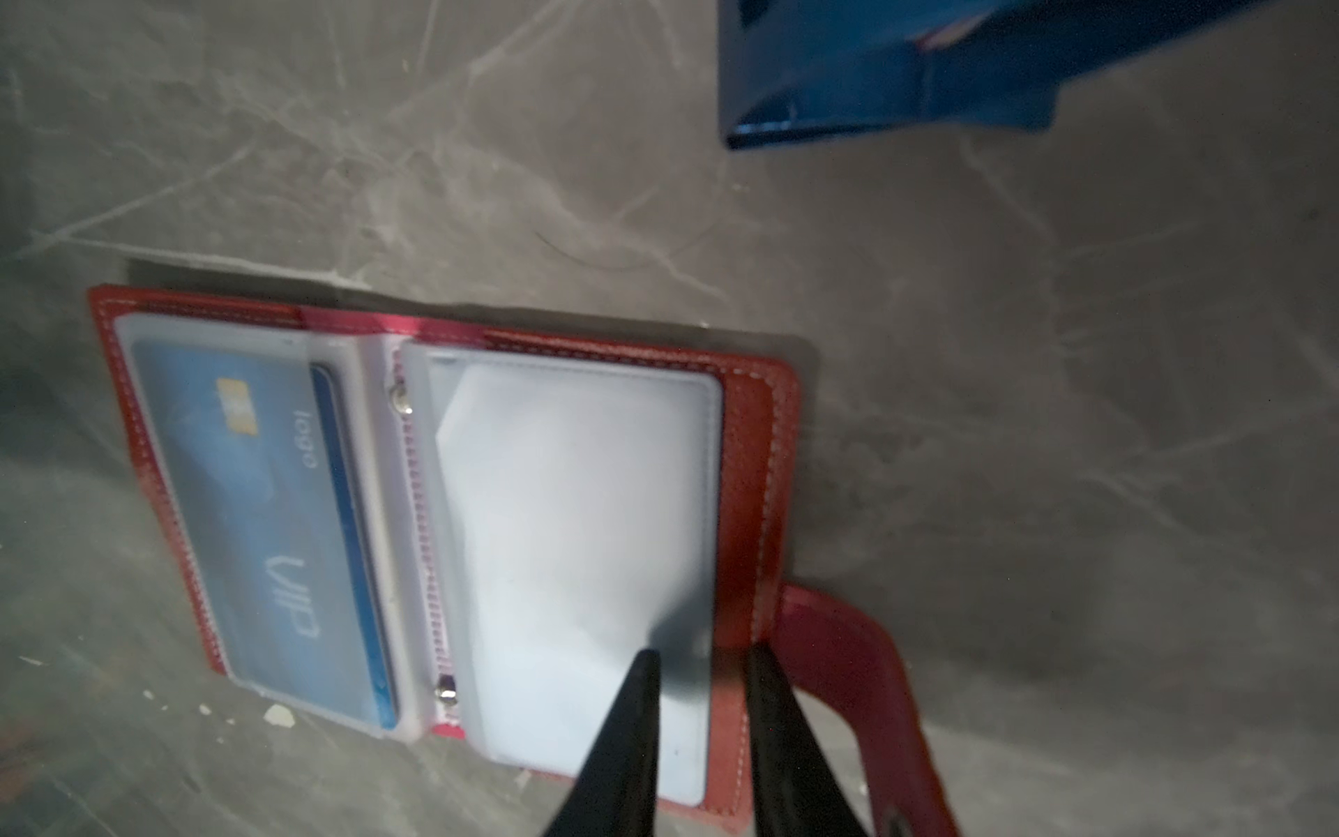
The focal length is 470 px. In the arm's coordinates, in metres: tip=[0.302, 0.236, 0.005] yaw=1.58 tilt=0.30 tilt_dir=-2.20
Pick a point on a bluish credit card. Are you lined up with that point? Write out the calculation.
Bluish credit card: at (244, 413)
Spot straight below the gripper: (688, 677)
Error right in the image ~ -0.086 m
Error up in the image ~ 0.049 m
Image right, in the arm's axes = (cos(yaw), sin(yaw)) = (cos(1.58), sin(1.58)) = (-0.009, 1.000)
Image up, in the arm's axes = (-sin(yaw), cos(yaw)) = (-1.000, -0.009)
Move = error right * image right + error up * image up = -0.086 * (-0.009, 1.000) + 0.049 * (-1.000, -0.009) = (-0.048, -0.086) m
New position = tip + move = (0.302, 0.236) + (-0.048, -0.086) = (0.254, 0.150) m
Length of the move = sqrt((-0.048)**2 + (-0.086)**2) = 0.098 m
Lined up (within 0.02 m)? 0.098 >= 0.02, so no
